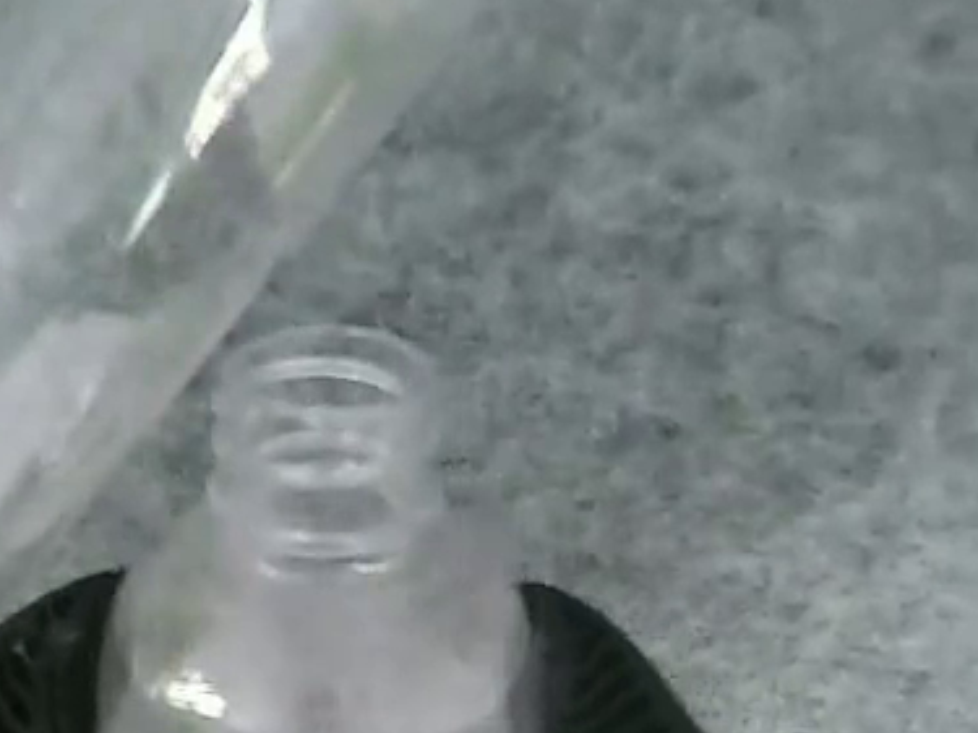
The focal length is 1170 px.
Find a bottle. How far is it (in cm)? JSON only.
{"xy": [322, 726], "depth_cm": 11.4}
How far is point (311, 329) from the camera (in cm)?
11.6
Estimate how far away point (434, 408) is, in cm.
12.1
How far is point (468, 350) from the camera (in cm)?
11.9
